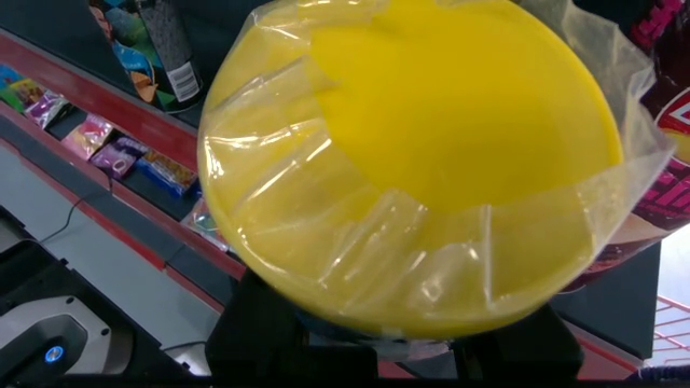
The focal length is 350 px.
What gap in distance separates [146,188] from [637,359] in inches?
34.21

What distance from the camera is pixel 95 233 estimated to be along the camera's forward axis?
124.4 centimetres

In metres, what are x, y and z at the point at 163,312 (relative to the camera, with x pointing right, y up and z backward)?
(-0.568, -0.367, -1.101)

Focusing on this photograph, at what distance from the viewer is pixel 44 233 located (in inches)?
48.99

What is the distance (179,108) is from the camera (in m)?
0.346

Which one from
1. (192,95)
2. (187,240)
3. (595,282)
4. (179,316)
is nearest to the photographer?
(595,282)

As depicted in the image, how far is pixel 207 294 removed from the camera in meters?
1.085

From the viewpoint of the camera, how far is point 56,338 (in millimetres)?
360

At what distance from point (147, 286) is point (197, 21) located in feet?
3.201

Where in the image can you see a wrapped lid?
(421, 161)

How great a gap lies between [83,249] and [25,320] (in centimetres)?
104.1

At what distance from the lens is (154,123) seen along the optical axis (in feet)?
1.165

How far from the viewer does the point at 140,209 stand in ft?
2.679

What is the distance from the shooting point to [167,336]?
1.071m

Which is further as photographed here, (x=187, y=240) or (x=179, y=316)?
(x=179, y=316)

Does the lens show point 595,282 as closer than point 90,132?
Yes

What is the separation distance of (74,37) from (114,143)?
1.613 feet

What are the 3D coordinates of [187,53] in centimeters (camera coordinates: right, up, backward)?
(-14.2, 12.7, -31.5)
